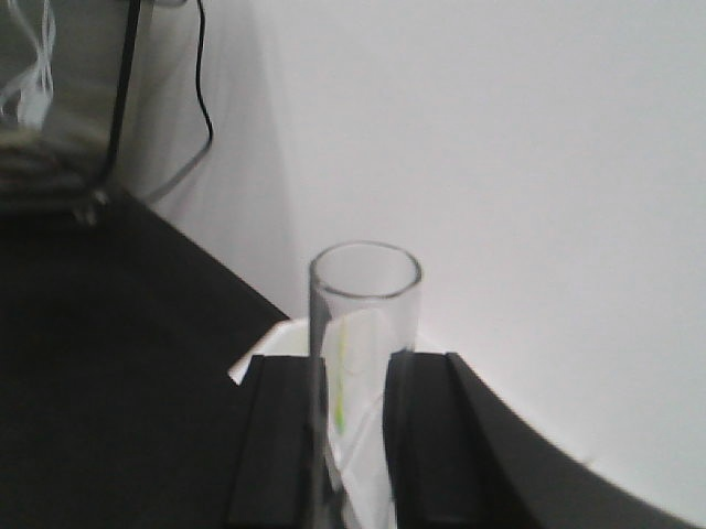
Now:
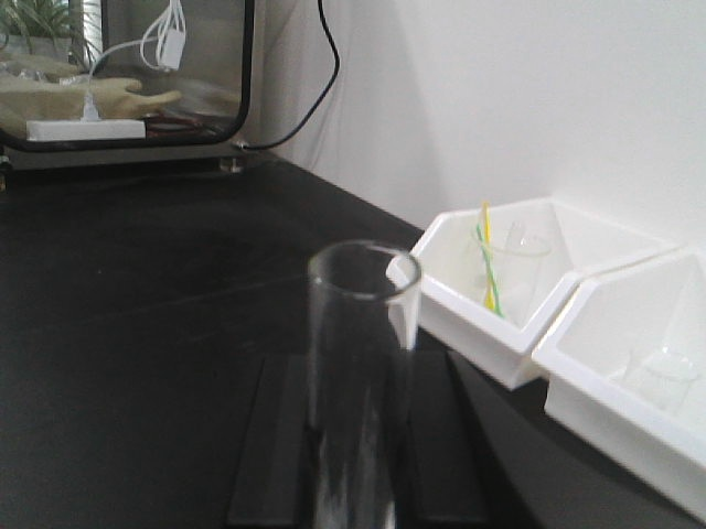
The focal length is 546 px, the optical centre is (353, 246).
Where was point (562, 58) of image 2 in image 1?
[404, 187]
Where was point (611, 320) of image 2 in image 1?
hidden
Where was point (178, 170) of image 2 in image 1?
[28, 223]
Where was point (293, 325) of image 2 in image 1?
[137, 424]
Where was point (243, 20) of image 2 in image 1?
[116, 83]
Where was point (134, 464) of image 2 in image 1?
out of view
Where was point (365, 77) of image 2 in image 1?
[236, 154]
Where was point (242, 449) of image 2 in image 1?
on the gripper
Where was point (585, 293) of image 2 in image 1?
hidden
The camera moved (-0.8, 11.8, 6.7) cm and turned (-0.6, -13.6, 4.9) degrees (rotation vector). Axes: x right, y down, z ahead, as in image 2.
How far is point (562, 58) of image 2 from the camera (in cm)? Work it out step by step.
Same point in image 1: (404, 187)
Lens distortion: small
With the camera's turn undone = (404, 187) rotated by (0.6, 13.6, -4.9) degrees = (534, 168)
Shift in y = 168 - 58 = 110 px
Pixels from centre = 168 - 246 = -78 px
Depth = (focal length * move down - pixels from centre * move ahead) / shift = (546 * 11.8 - (-78) * 6.7) / 110 = (6442.8 - (-522.6)) / 110 = 6965.4 / 110 = 63.3 cm
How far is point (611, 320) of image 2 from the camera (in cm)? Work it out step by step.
Same point in image 1: hidden, so can't triangulate
Depth ≈ 46.5 cm
